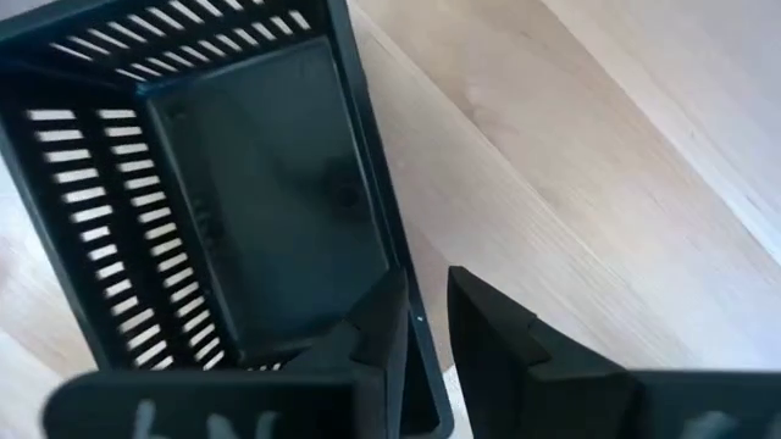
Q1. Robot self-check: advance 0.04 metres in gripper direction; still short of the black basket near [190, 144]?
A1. Yes.

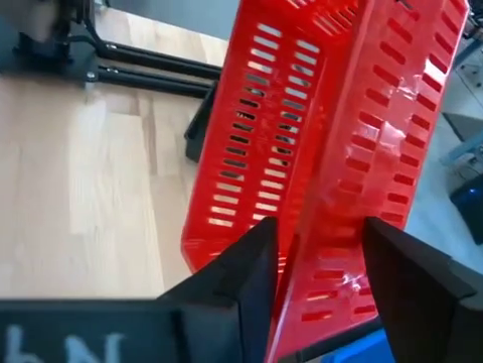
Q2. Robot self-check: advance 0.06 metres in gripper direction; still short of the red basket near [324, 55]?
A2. Yes.

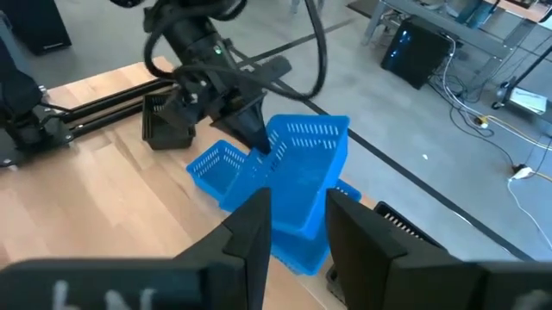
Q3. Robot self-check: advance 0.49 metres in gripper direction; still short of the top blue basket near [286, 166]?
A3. No.

